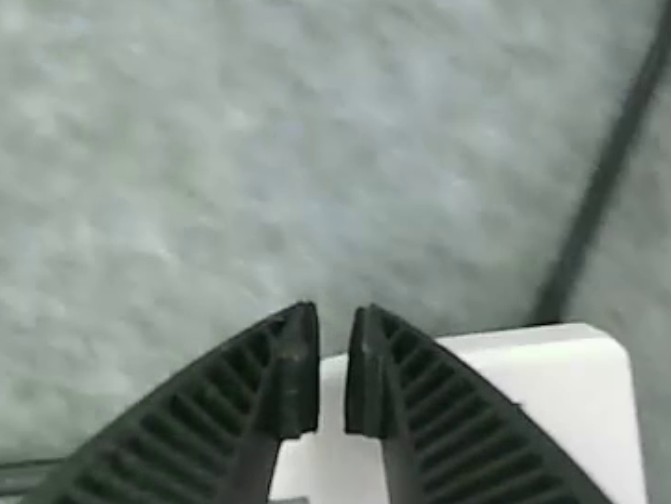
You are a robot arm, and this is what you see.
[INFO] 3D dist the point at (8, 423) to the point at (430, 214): 0.083 m
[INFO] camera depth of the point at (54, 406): 0.151 m
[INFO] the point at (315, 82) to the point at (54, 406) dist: 0.073 m
